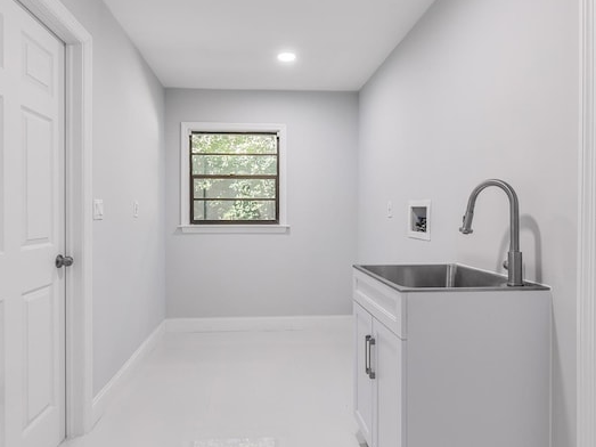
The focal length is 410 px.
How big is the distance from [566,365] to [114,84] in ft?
8.88

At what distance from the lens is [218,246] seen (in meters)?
4.09

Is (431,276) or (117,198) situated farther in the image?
(117,198)

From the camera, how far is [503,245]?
1.83 metres

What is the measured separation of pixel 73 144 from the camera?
2010mm

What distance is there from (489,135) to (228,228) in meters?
2.71

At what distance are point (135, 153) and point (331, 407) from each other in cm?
221

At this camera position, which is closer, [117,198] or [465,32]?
[465,32]

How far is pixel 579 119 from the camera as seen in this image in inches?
54.1

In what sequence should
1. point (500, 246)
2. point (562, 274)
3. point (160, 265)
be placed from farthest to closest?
point (160, 265), point (500, 246), point (562, 274)

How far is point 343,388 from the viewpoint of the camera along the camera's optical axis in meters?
2.79

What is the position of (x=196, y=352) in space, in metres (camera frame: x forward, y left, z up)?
(3.45, 0.86, -1.10)

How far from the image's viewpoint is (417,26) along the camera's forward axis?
2.72m

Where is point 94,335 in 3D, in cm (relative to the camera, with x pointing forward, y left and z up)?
(223, 114, -62)

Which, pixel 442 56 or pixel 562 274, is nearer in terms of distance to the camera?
pixel 562 274

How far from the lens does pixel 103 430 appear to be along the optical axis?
2.15 metres

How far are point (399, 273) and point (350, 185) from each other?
216 centimetres

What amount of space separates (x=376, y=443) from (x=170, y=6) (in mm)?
2604

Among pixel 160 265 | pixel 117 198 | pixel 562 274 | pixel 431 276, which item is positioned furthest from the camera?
pixel 160 265

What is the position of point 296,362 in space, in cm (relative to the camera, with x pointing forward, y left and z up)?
(326, 1, -109)

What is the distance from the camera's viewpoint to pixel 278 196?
4203 millimetres

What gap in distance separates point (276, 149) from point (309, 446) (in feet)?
9.33

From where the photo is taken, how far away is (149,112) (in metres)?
3.42
